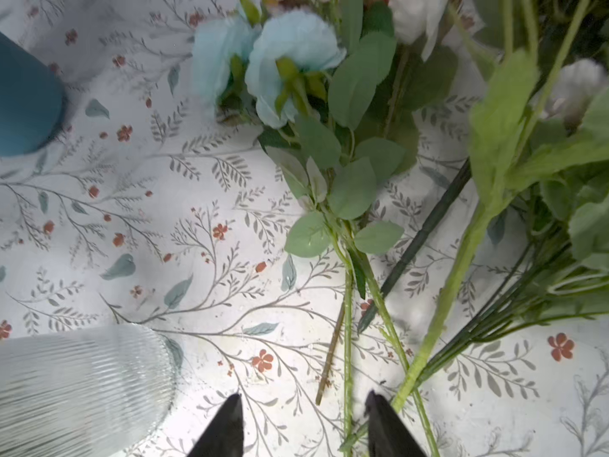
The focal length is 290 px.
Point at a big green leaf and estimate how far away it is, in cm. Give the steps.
Pixel: (354, 188)
Edges: (328, 199), (375, 181)
Apparent size = sqrt((375 - 328)^2 + (199 - 181)^2) = 50 px
Real size ≈ 3.4 cm
Distance from the camera = focal length * real size / apparent size = 290 * 3.4 / 50 = 19.7 cm
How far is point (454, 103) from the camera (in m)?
0.24
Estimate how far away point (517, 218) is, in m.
0.21
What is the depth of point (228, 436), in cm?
7.5
